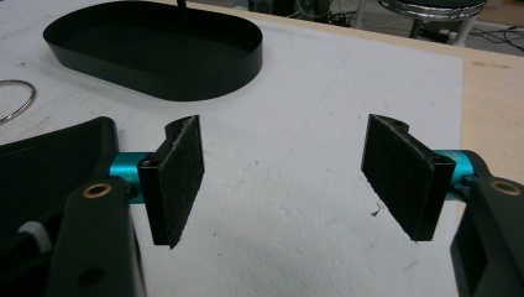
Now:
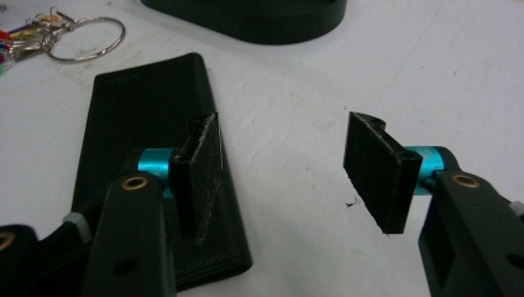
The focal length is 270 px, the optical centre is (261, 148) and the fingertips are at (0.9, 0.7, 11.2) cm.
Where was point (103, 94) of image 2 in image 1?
out of view
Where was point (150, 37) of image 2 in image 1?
[63, 99]
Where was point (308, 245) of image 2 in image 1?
out of view
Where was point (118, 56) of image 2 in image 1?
[23, 122]
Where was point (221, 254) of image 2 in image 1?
out of view
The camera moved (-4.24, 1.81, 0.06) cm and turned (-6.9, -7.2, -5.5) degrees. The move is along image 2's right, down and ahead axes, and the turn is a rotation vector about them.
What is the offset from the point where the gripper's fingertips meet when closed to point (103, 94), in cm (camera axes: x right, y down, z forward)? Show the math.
Match in image 1: out of view, so can't triangulate
Depth by eye ~ 21.3 cm
Right of the camera ~ -12.7 cm
Down from the camera ~ -4.3 cm
Offset = (right, down, depth) - fingertips = (-12.7, -4.3, 21.3) - (0.9, 0.7, 11.2) = (-13.6, -5.0, 10.1) cm
Would closing now pinch that exact spot? no
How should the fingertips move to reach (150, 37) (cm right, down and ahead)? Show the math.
Match in image 1: (63, 99)
Lens distortion: small
Corrected for the turn = (63, 99) rotated by (6.9, 7.2, 5.5) degrees = (112, 53)
Parallax in x = 112 - 150 = -38 px
Pixels from centre = 112 - 261 = -149 px
Depth = (focal length * move right - pixels from centre * move ahead) / parallax = (270 * (-4.24) - (-149) * 0.06) / (-38) = (-1144.8 - (-8.94)) / (-38) = -1135.86 / (-38) = 29.9 cm
Right of the camera ~ -12.5 cm
Down from the camera ~ -12.4 cm
Offset = (right, down, depth) - fingertips = (-12.5, -12.4, 29.9) - (0.9, 0.7, 11.2) = (-13.4, -13.1, 18.7) cm
Would closing now pinch that exact spot? no
